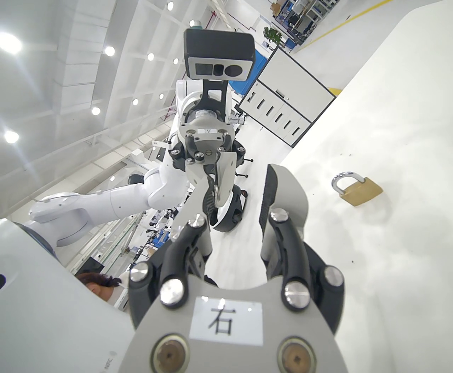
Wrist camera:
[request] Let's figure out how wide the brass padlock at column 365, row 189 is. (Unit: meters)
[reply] ~0.041 m.
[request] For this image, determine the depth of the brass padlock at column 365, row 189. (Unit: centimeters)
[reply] ~22.2 cm.
